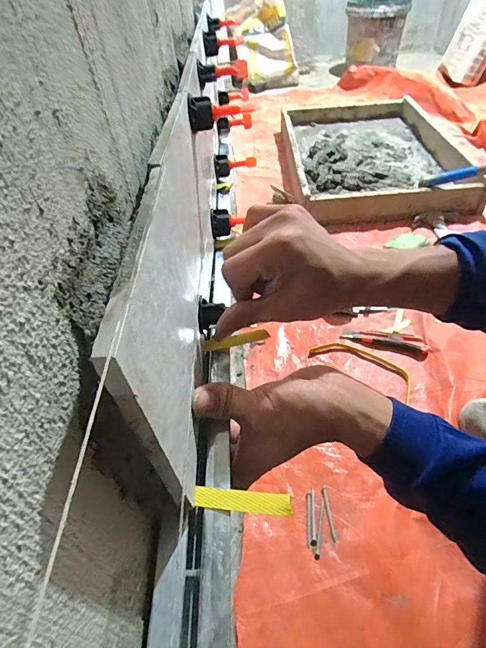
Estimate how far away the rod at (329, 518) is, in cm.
57.4
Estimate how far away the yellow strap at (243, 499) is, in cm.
23.1
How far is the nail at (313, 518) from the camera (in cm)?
57.5
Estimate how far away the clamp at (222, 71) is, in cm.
45.1
